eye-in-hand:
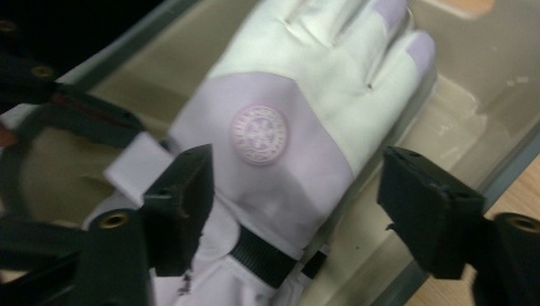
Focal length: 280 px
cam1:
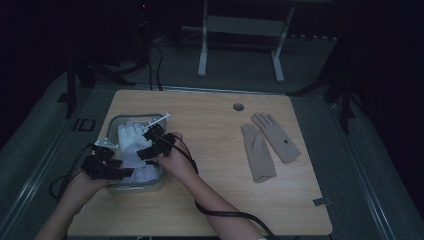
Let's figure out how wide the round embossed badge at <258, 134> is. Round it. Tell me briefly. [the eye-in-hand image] Maybe 0.03 metres.
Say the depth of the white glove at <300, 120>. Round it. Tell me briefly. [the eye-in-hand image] Maybe 0.14 metres.
